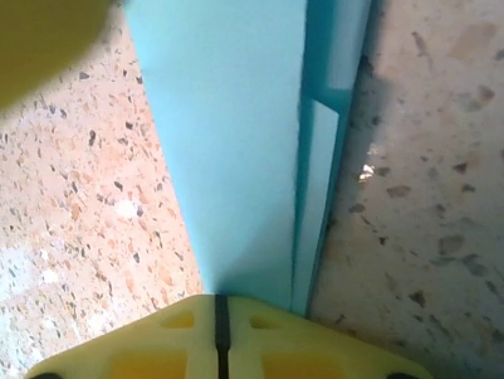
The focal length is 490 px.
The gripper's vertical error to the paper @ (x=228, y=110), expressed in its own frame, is 4 cm up.
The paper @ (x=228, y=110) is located 4 cm from the end effector's fingertips.
